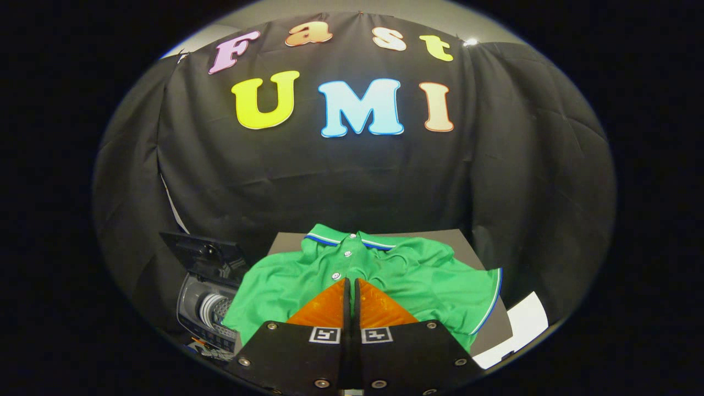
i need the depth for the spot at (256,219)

0.826 m

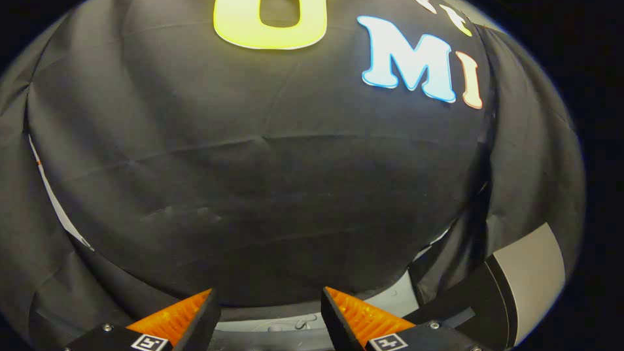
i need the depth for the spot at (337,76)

0.520 m

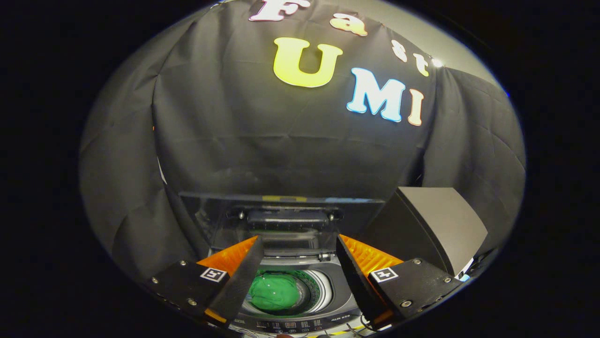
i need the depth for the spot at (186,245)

0.537 m

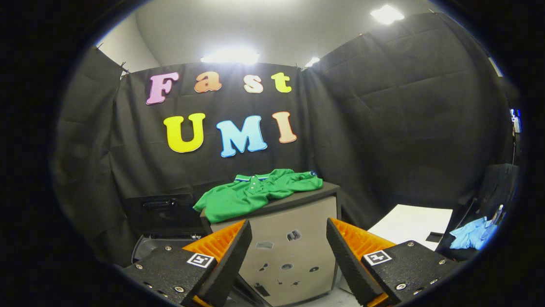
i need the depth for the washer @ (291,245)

0.403 m

